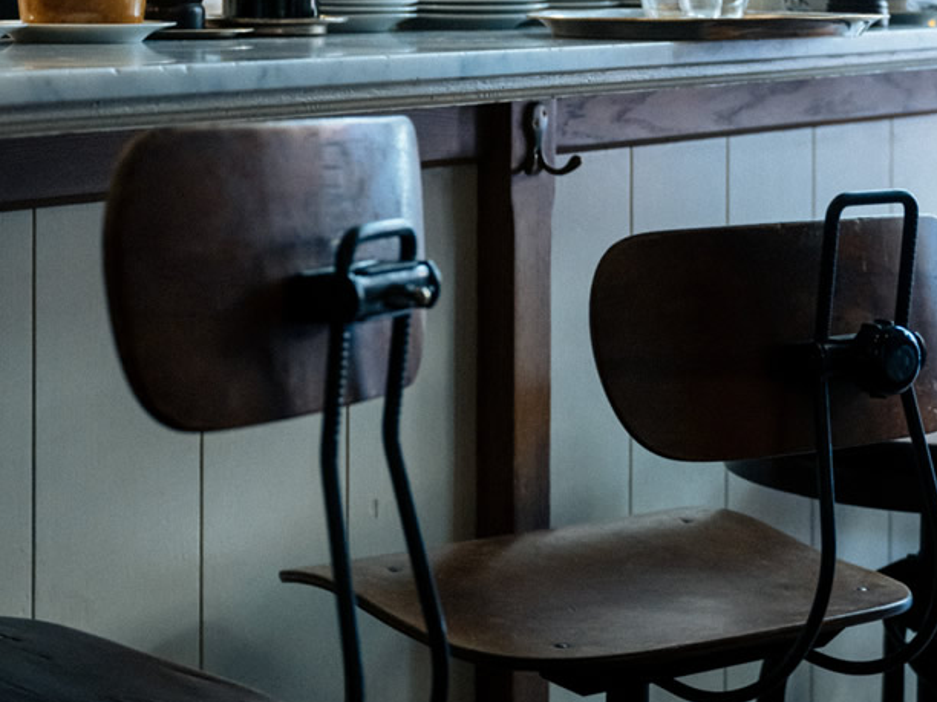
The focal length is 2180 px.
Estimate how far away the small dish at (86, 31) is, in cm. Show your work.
Endpoints: (0, 27), (173, 27)
True size ≈ 13.6 cm
Size in pixels = 173 - 0 = 173 px
Depth = focal length × true size / size in pixels = 2180 × 13.6 / 173 = 171.4 cm
